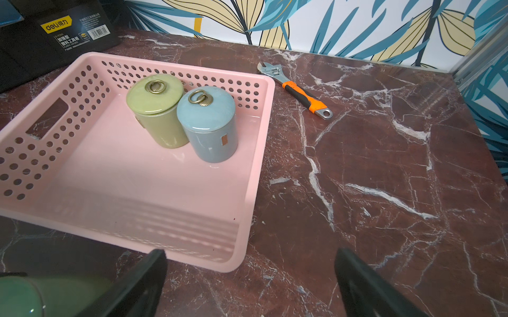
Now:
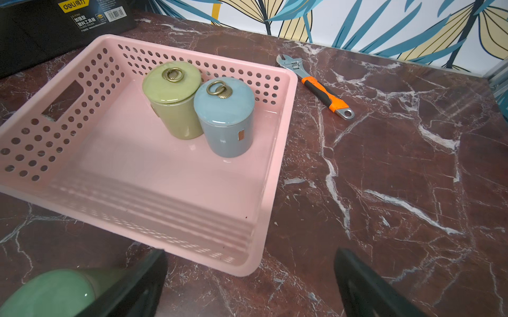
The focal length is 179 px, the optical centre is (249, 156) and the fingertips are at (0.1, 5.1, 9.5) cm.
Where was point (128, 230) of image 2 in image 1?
[118, 238]
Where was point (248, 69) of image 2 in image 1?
[228, 78]
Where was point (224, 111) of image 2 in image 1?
[206, 118]
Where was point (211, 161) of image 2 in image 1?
[197, 167]
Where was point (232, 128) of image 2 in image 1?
[215, 134]
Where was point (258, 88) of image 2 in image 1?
[240, 94]
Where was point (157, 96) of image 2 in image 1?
[141, 108]
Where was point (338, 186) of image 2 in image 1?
[321, 182]
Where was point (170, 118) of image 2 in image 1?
[155, 128]
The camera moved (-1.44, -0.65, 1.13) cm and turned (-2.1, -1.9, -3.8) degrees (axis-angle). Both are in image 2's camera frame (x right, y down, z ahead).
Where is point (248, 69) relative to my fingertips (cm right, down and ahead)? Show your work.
Same point in image 1: (228, 78)
Lens distortion: small
With the camera's turn undone = (228, 78) rotated by (2.1, 1.9, 3.8) degrees = (239, 69)
Disparity in x = 239 - 248 = -9 px, too small to triangulate
Estimated depth ~ 28.0 cm
Right of the camera ~ -0.2 cm
Down from the camera ~ -12.6 cm
From the fingertips = (right, down, depth) - fingertips = (-0.2, -12.6, 28.0) - (0.1, 5.1, 9.5) = (-0.3, -17.7, 18.5) cm
Would the fingertips close on that exact spot? no
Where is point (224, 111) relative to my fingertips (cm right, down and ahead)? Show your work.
Same point in image 1: (206, 118)
Lens distortion: small
With the camera's turn undone = (206, 118) rotated by (2.1, 1.9, 3.8) degrees = (215, 109)
Disparity in x = 215 - 224 = -9 px, too small to triangulate
Estimated depth ~ 21.9 cm
Right of the camera ~ -3.0 cm
Down from the camera ~ -5.1 cm
From the fingertips = (right, down, depth) - fingertips = (-3.0, -5.1, 21.9) - (0.1, 5.1, 9.5) = (-3.1, -10.2, 12.4) cm
Would the fingertips close on that exact spot? no
